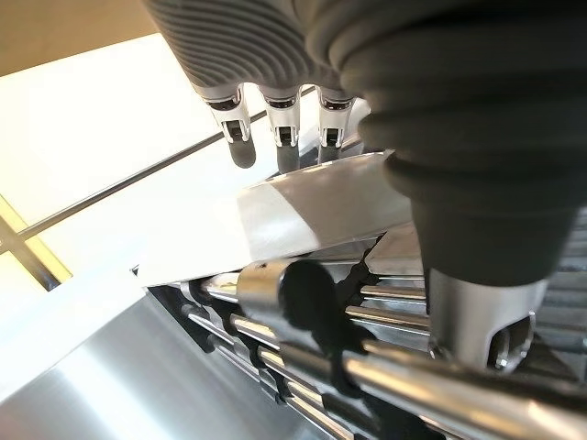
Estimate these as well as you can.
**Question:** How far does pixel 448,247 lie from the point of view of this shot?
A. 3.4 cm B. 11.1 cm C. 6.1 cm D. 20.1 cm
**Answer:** C

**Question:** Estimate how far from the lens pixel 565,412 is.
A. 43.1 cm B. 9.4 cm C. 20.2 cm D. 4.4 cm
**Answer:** D

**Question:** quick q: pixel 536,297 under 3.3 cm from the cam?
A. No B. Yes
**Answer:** A

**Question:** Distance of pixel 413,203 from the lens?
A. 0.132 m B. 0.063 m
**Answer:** B

